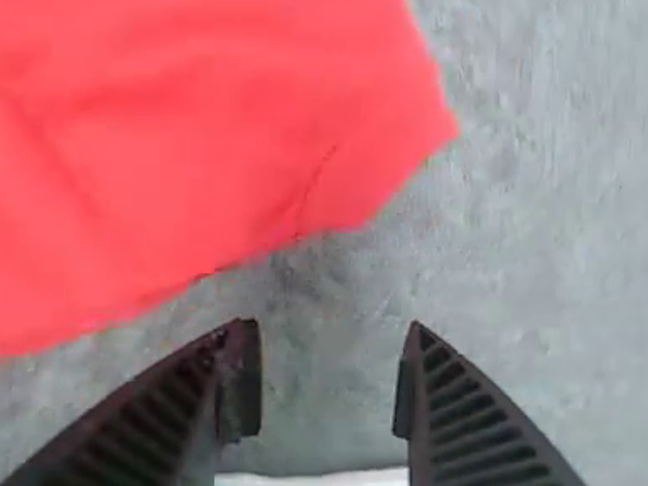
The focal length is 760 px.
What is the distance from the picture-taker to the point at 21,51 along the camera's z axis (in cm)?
19.4

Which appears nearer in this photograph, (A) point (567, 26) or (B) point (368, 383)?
(B) point (368, 383)

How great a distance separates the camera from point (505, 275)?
33.3cm

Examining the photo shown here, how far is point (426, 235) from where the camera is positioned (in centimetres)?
30.3

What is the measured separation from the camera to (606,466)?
39.0 cm

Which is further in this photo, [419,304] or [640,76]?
[640,76]

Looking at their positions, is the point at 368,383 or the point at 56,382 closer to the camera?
the point at 56,382

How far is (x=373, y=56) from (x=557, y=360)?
0.181 meters

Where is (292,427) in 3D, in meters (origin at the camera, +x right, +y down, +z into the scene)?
(-0.011, 0.067, 0.277)

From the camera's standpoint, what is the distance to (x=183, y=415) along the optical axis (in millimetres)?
109

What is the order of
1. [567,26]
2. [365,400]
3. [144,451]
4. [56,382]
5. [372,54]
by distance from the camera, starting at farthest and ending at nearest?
[567,26]
[365,400]
[372,54]
[56,382]
[144,451]

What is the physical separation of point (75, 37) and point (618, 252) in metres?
0.282

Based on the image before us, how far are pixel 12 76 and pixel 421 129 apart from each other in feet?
0.504

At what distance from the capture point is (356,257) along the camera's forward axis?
28.5 centimetres

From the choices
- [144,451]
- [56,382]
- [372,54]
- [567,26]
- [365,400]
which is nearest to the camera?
[144,451]

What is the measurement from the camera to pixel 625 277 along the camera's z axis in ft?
1.256

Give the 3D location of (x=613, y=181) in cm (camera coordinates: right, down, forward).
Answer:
(13.9, -3.0, 36.8)

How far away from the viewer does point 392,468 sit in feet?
1.008

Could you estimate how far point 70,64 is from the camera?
0.200m

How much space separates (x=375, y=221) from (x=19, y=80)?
13.9 centimetres

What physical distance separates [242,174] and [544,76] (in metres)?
0.160

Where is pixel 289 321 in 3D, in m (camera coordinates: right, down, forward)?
(-0.012, 0.028, 0.271)

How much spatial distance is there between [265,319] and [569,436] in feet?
0.610
